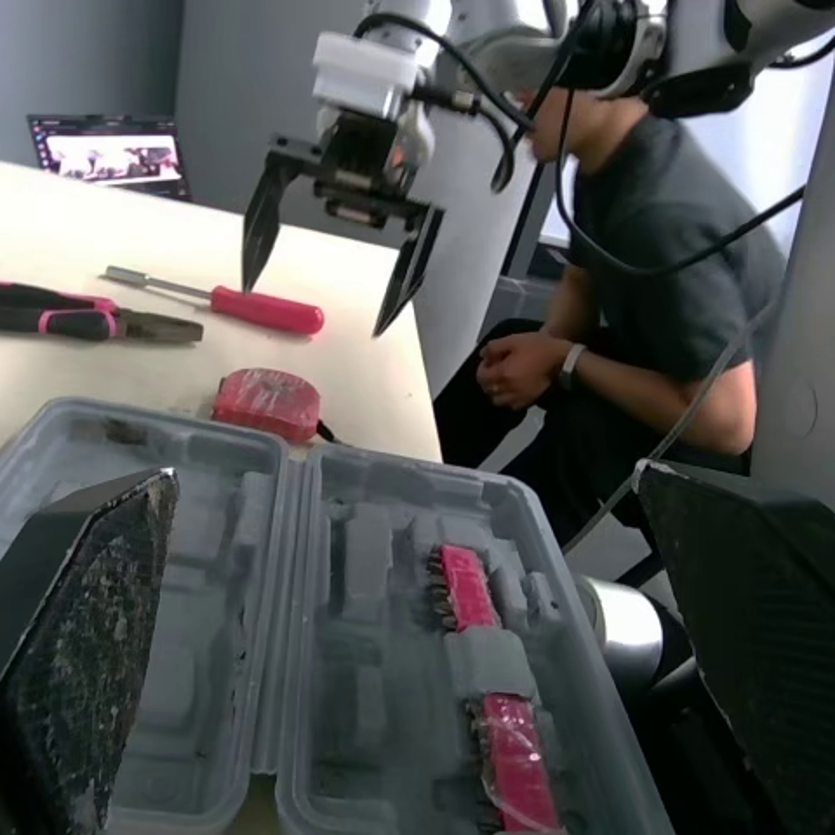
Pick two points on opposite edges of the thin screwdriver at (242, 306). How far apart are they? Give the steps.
Physical size ≈ 16.8 cm
Opposite edges: (106, 277), (322, 323)
Size in the image = √((322 - 106)² + (323 - 277)²) = 221 px
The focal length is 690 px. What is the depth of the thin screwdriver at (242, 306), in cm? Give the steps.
Depth = focal length · physical size / size in the image = 690 · 16.8 / 221 = 52.5 cm
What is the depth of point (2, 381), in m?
0.36
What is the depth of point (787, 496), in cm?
7.7
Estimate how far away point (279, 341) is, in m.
0.48
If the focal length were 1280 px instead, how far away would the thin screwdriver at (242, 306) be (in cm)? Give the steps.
Depth = focal length · physical size / size in the image = 1280 · 16.8 / 221 = 97.3 cm
